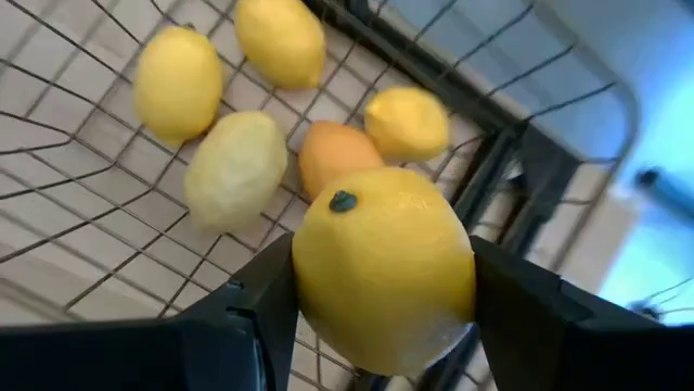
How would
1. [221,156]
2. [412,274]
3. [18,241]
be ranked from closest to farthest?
[412,274]
[221,156]
[18,241]

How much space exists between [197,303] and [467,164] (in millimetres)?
256

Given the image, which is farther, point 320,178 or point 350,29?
point 350,29

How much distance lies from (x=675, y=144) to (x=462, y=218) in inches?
9.21

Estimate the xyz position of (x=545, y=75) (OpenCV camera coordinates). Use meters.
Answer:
(0.167, -0.100, 0.294)

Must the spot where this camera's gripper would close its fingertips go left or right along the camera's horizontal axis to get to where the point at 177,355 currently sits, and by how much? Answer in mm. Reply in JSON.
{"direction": "left", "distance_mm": 30}

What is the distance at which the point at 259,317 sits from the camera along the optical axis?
65 millimetres

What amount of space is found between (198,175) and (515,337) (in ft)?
0.59

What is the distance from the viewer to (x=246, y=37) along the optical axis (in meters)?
0.21

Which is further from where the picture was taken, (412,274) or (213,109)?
(213,109)

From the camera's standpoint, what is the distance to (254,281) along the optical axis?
2.96 inches

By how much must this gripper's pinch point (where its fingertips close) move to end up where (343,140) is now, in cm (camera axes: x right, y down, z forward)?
(-1.3, -5.2, 11.0)

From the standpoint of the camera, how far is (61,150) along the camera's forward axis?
228 millimetres

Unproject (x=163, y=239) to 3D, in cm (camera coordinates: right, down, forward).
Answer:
(-12.6, 3.1, 24.2)

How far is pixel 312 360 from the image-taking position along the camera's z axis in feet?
0.87

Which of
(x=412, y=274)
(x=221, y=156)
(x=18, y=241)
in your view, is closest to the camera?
(x=412, y=274)

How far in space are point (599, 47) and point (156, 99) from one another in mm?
353

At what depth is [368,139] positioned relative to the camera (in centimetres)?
22.9

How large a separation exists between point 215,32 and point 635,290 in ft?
1.37

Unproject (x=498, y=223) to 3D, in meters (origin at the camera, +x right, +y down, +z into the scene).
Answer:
(0.124, 0.023, 0.289)

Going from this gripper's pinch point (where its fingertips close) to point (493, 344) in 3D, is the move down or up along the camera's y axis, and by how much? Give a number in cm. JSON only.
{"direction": "down", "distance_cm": 1.7}

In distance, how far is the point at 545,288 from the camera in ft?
0.23

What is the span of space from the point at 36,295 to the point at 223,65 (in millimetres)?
195

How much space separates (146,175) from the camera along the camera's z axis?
0.24 metres

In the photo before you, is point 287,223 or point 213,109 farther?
point 287,223

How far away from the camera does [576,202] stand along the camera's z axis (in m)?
0.30

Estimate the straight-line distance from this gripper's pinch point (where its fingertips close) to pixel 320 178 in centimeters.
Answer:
11.2
